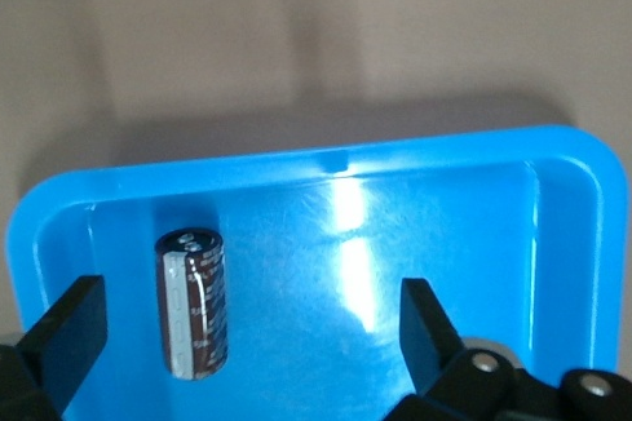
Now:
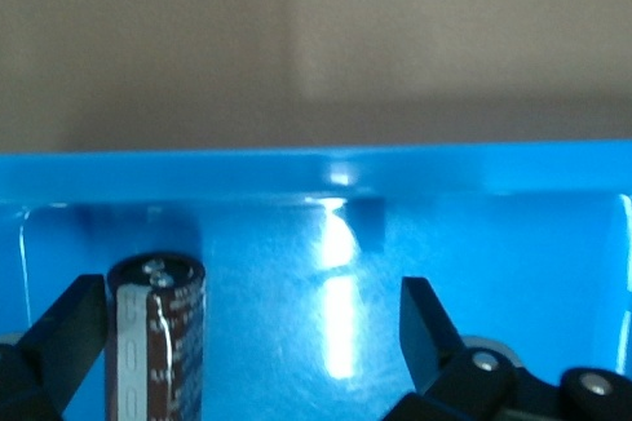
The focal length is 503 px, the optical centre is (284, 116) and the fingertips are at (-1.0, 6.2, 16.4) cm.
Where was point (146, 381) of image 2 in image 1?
[188, 316]
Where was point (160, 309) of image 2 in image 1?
[194, 266]
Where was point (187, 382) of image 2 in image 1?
[216, 315]
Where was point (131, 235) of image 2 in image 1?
[168, 217]
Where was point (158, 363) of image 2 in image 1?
[195, 303]
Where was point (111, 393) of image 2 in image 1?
[165, 325]
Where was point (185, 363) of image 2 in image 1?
[214, 302]
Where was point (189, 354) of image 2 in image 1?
[216, 296]
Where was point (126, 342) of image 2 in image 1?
[172, 291]
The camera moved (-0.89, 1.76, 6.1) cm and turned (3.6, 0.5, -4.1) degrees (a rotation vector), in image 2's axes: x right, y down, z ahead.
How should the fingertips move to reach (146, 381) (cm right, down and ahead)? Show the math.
In image 1: (188, 316)
Lens distortion: small
Without the rotation = (188, 316) rotated by (-3.6, -0.5, 4.1) degrees = (165, 346)
Shift in y = 346 - 381 = -35 px
Pixels from centre = 346 - 116 = 230 px
Depth = (focal length * move down - pixels from centre * move ahead) / shift = (503 * 1.76 - 230 * 6.1) / (-35) = (885.28 - 1403) / (-35) = -517.72 / (-35) = 14.8 cm
Right of the camera = (x - centre x) * depth / focal length = (146 - 284) * 14.8 / 503 = -4.1 cm
Down from the camera = (y - centre y) * depth / focal length = (381 - 116) * 14.8 / 503 = 7.8 cm
From the fingertips = (right, down, depth) - fingertips = (-4.1, 7.8, 14.8) - (-1.0, 6.2, 16.4) = (-3.1, 1.6, -1.6) cm
Between the fingers? maybe
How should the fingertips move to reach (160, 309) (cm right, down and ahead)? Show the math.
In image 1: (194, 266)
Lens distortion: small, but the parallax is too slight for a reliable depth
Depth ≈ 14.6 cm
Right of the camera = (x - centre x) * depth / focal length = (160 - 284) * 14.6 / 503 = -3.6 cm
Down from the camera = (y - centre y) * depth / focal length = (309 - 116) * 14.6 / 503 = 5.6 cm
From the fingertips = (right, down, depth) - fingertips = (-3.6, 5.6, 14.6) - (-1.0, 6.2, 16.4) = (-2.6, -0.6, -1.8) cm
Between the fingers? maybe
